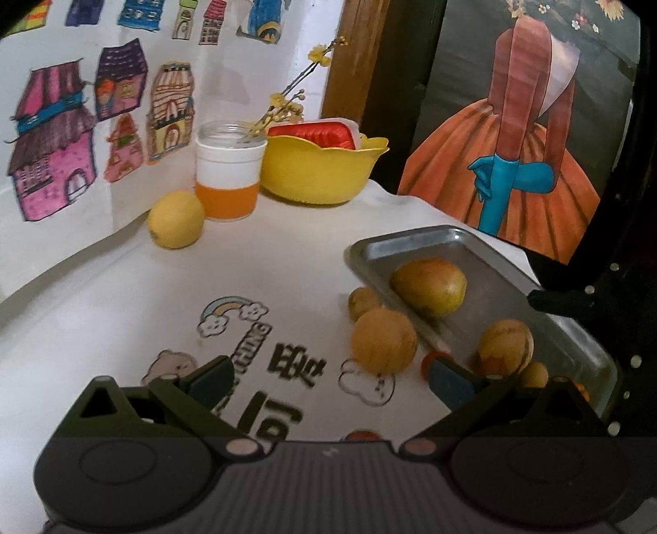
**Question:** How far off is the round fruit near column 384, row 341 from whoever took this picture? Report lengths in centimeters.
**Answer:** Estimated at 19.0 cm.

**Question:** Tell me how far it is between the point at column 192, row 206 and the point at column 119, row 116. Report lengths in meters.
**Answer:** 0.115 m

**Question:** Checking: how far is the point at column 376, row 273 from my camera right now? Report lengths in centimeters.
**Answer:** 29.1 cm or so.

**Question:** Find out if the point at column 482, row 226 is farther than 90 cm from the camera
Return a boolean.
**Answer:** false

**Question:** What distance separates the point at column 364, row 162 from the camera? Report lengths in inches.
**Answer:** Somewhere near 14.4 in.

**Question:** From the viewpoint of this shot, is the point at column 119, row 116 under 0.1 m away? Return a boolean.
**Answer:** false

